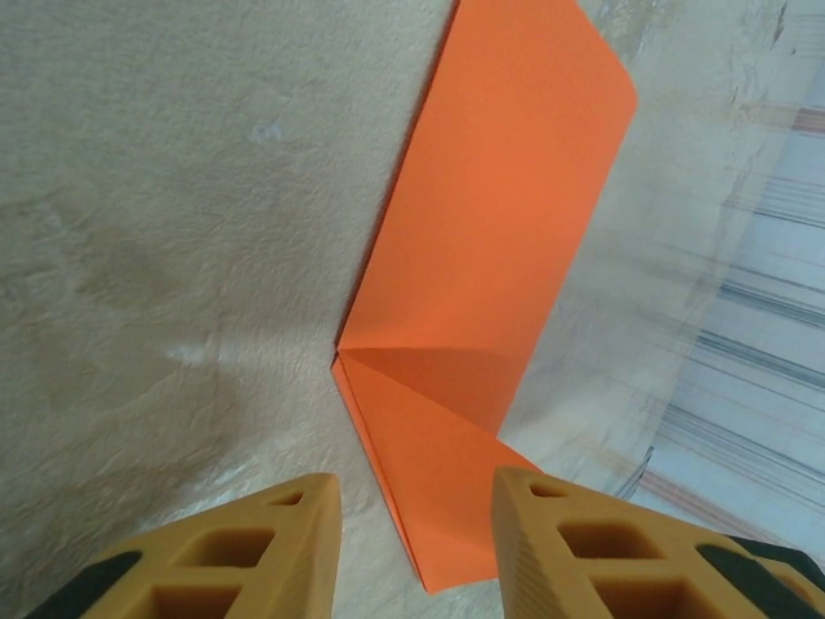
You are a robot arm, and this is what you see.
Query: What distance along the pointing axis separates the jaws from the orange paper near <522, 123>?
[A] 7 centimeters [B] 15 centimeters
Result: [A] 7 centimeters
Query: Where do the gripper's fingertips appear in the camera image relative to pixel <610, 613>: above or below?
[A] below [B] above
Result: [B] above
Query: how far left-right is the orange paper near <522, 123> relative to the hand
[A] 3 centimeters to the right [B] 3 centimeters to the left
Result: [A] 3 centimeters to the right
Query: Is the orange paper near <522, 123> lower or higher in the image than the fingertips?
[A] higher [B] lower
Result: [A] higher
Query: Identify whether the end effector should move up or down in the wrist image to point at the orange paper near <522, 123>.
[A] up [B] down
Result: [A] up
